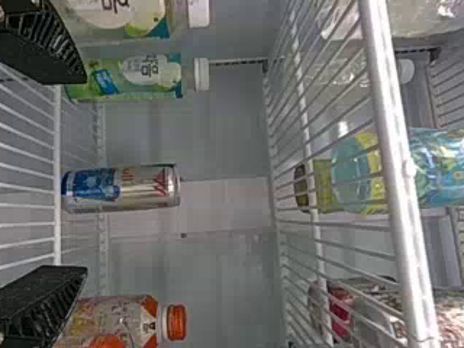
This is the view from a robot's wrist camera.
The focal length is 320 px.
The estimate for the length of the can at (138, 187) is 13 cm.
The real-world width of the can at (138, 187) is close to 5 cm.
